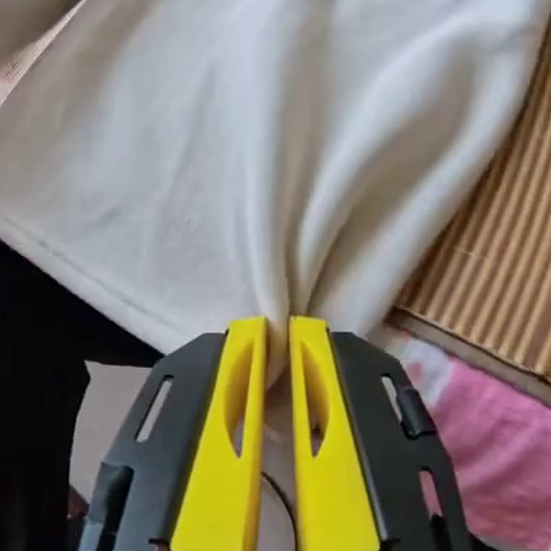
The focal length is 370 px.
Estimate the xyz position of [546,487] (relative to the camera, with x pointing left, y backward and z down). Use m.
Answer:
(-0.139, -0.141, 0.101)

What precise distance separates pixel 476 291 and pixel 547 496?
11.4 centimetres

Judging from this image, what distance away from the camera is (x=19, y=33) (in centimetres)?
44.5

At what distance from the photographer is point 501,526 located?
152mm

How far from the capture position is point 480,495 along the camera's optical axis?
0.513 feet

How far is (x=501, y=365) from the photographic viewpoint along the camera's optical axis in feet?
0.53

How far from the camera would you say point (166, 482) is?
0.210ft

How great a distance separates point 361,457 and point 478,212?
0.17m

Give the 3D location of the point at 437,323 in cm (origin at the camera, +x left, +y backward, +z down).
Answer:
(-8.1, -17.8, 2.3)

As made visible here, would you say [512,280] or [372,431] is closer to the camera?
[372,431]

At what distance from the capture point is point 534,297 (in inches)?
6.56

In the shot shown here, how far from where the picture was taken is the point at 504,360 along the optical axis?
0.528 ft

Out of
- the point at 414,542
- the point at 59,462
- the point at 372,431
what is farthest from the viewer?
the point at 59,462

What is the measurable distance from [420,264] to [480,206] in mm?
50

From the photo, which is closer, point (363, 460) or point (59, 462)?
point (363, 460)

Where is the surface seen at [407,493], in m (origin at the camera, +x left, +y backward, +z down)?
(-0.026, -0.062, 0.041)

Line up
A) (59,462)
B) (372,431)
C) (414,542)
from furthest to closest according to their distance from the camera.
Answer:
(59,462) > (372,431) > (414,542)

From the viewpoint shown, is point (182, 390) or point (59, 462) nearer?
point (182, 390)

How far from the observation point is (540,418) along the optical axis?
0.15 m

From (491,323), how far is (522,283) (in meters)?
0.03

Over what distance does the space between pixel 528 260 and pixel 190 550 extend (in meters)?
0.20

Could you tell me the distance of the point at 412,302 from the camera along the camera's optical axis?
0.19 metres

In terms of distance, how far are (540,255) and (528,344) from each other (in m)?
0.05
